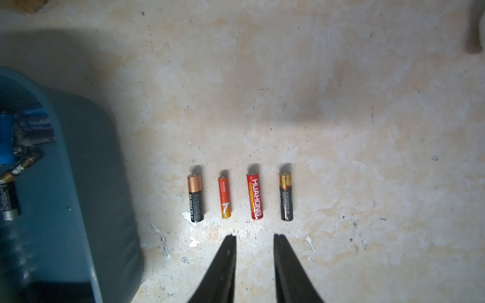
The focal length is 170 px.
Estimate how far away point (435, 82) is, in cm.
18.5
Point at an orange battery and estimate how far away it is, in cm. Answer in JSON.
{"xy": [223, 179], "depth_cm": 18.4}
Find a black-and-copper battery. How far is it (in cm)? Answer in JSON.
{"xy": [194, 179], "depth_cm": 18.1}
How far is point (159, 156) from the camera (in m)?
0.190
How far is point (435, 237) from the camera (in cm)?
20.1
